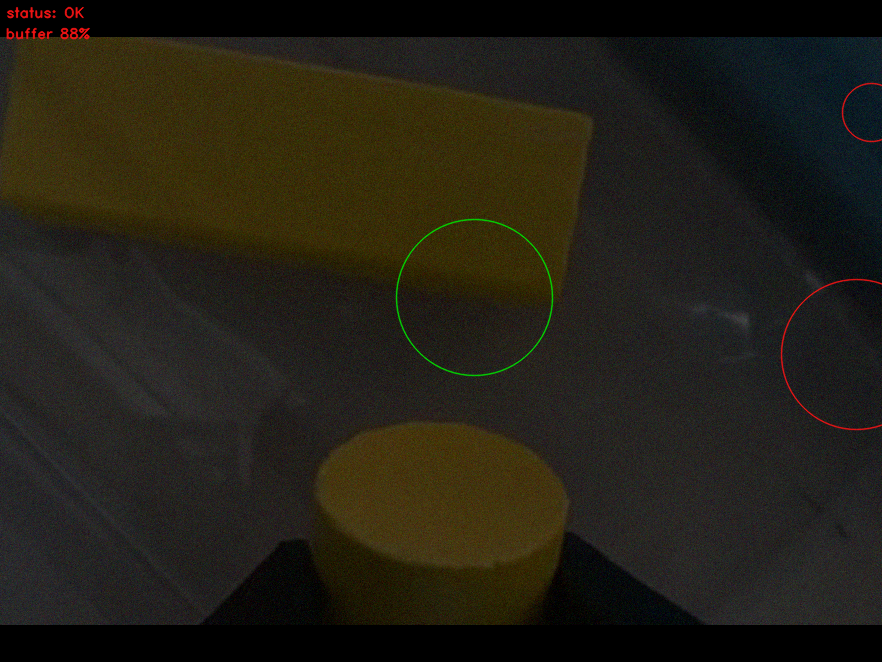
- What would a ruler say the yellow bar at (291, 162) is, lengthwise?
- 90 millimetres
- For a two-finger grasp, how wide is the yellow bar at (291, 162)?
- 30 millimetres
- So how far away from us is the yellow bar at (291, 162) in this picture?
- 120 millimetres
